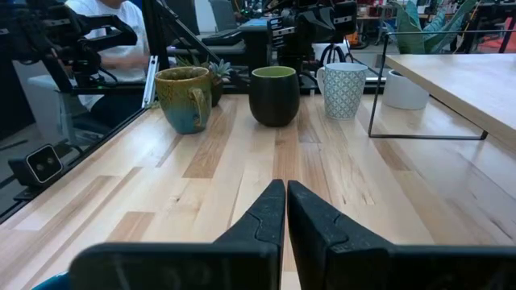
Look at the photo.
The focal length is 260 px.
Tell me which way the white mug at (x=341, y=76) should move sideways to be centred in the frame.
left
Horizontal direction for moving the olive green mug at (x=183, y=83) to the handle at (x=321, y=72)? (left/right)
right
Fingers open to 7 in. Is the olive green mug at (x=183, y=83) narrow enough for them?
yes
